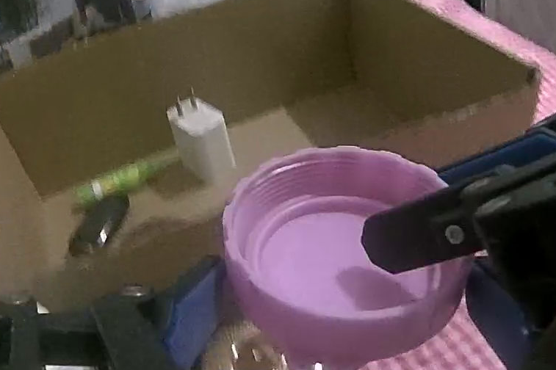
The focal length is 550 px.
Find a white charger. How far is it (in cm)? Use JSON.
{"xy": [197, 125], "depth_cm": 37.4}
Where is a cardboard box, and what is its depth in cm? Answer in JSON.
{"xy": [327, 59], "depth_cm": 46.5}
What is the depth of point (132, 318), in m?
0.091
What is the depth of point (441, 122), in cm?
25.7
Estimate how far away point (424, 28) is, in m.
0.363
